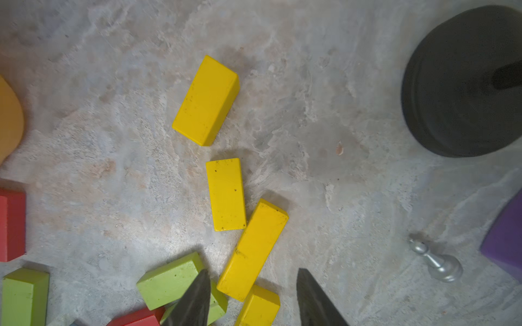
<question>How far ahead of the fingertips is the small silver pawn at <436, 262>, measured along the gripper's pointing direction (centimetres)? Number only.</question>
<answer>5.7</answer>
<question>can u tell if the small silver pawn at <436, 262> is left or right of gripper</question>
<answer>right</answer>
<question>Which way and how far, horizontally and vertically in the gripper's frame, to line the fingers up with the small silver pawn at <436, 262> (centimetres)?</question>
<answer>right: 17.1 / down: 6.2</answer>
